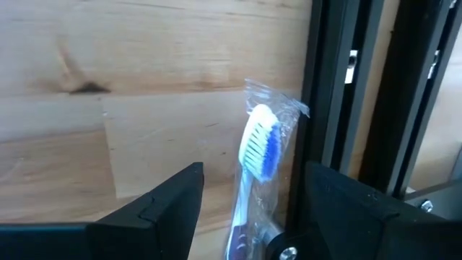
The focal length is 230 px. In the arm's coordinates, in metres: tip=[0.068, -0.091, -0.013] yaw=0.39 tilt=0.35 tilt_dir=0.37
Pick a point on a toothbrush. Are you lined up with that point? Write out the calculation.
Toothbrush: at (260, 143)
Spot straight below the gripper: (258, 169)
Offset right in the picture ~ -0.003 m
Offset up in the picture ~ 0.019 m
Picture right, in the arm's axes = (cos(yaw), sin(yaw)) = (cos(0.39), sin(0.39)) = (0.925, 0.380)
Picture up, in the arm's axes = (-sin(yaw), cos(yaw)) = (-0.380, 0.925)
Move = offset right * picture right + offset up * picture up = -0.003 * (0.925, 0.380) + 0.019 * (-0.380, 0.925) = (-0.010, 0.016) m
New position = tip + move = (0.068, -0.091) + (-0.010, 0.016) = (0.058, -0.075) m
Length of the move = sqrt((-0.010)**2 + 0.016**2) = 0.019 m
Lined up (within 0.02 m)? 0.019 < 0.02, so yes
